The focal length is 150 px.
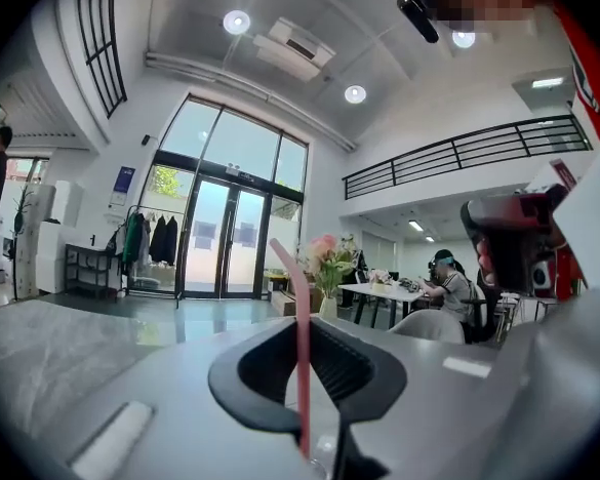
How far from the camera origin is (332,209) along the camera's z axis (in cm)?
430.0

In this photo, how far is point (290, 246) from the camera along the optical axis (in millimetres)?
3765

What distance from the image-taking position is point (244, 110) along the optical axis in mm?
3067

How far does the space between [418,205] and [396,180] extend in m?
0.890

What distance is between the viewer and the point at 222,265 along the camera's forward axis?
2903mm

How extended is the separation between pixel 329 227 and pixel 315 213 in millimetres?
603

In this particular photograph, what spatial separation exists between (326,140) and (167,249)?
490.5 centimetres

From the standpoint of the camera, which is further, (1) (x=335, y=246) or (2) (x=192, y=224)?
(2) (x=192, y=224)

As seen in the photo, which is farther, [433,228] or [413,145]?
[433,228]

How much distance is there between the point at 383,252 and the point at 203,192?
6287mm

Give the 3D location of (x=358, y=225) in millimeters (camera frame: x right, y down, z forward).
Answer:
(1942, -503, 4949)

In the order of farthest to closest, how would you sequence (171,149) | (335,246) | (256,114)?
1. (256,114)
2. (171,149)
3. (335,246)

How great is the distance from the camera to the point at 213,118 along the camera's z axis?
272.8 centimetres

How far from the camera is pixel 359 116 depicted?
3.970 m

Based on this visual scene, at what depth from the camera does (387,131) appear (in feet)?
11.548

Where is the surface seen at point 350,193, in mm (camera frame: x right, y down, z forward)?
(1520, -1429, 4482)

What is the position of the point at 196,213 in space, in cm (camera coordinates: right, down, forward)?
(-198.2, -50.9, 265.1)

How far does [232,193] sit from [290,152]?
197.8 centimetres

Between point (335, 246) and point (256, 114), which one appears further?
point (256, 114)

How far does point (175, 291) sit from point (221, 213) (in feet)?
5.673

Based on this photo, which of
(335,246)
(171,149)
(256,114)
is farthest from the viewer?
(256,114)

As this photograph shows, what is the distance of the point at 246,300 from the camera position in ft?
10.044

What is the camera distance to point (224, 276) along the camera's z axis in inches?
114.88
